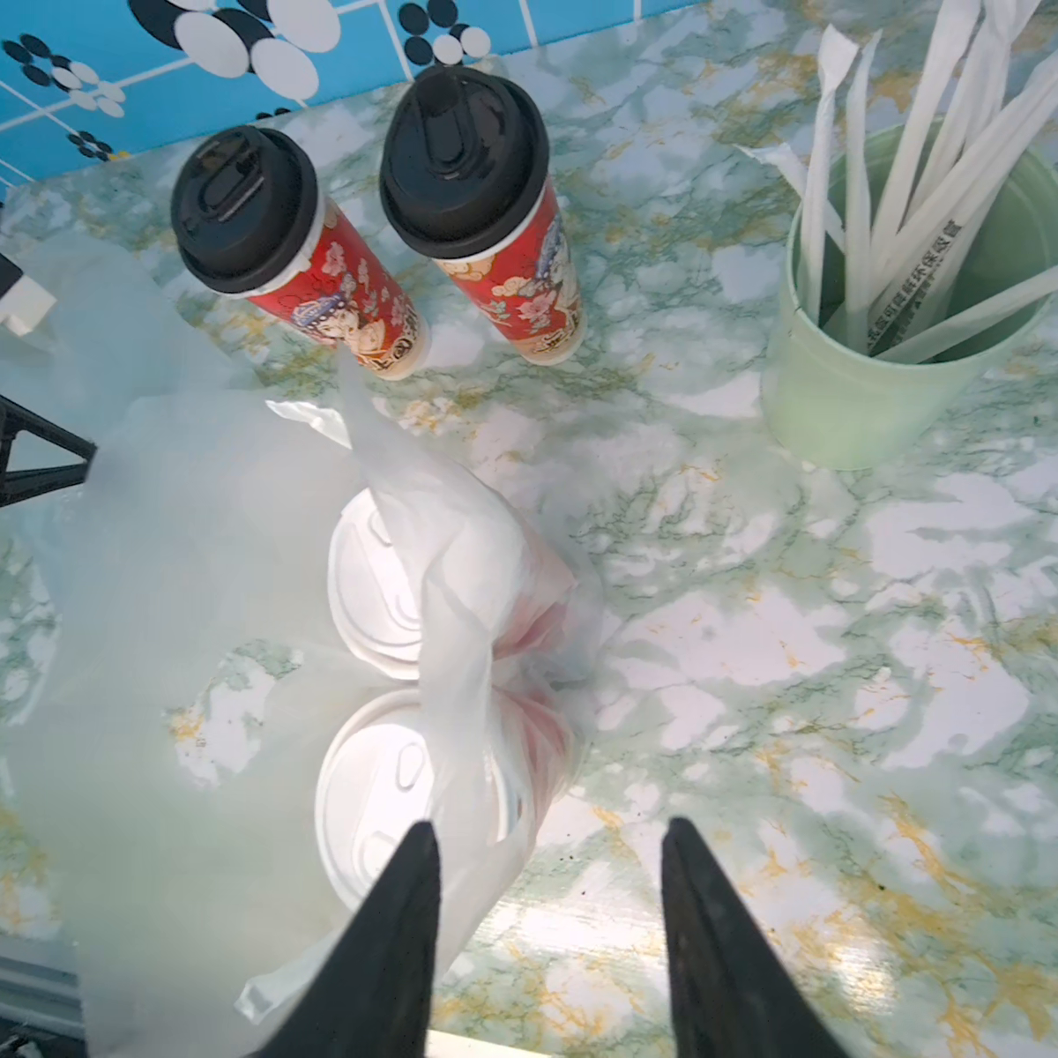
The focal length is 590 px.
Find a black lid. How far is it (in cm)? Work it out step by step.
Position in the image: (466, 148)
Edges: (385, 142), (541, 190)
Size in the image = √((541 − 385)² + (190 − 142)²) = 163 px
Actual size ≈ 8.1 cm
Distance from the camera = focal length × actual size / size in the image = 590 × 8.1 / 163 = 29.3 cm
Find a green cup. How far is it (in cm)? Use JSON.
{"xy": [848, 409], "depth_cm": 28.5}
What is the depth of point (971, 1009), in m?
0.315
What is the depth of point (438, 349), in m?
0.468
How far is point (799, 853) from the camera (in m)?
0.347
